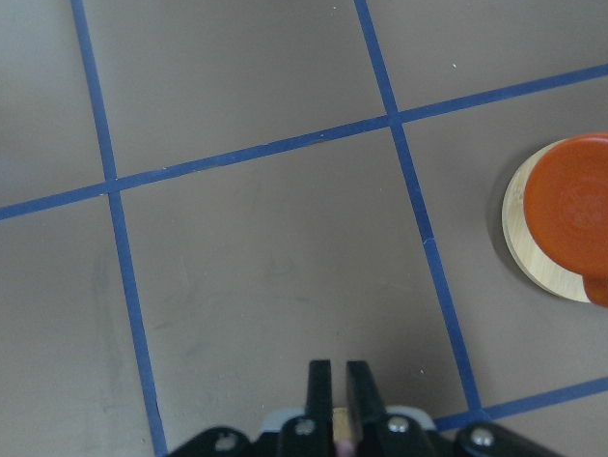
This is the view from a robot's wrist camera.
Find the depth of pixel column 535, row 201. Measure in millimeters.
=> 220 millimeters or so.
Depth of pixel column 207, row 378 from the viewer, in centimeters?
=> 34.5 centimeters or so.
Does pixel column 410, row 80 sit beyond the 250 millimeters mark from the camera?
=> yes
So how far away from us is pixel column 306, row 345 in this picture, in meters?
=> The depth is 0.346 meters.
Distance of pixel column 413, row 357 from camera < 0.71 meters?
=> yes
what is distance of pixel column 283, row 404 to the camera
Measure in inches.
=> I'd say 13.4 inches.
